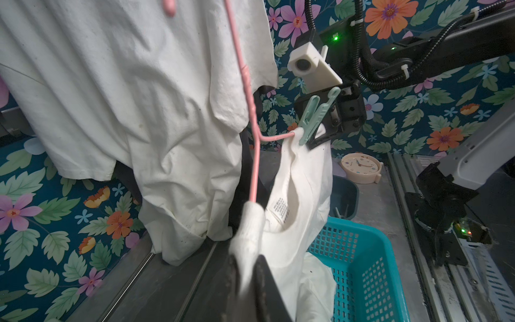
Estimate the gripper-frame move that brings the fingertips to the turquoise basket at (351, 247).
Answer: 229 millimetres right, then 252 millimetres down, then 214 millimetres forward
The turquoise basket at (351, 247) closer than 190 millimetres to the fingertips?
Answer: nope
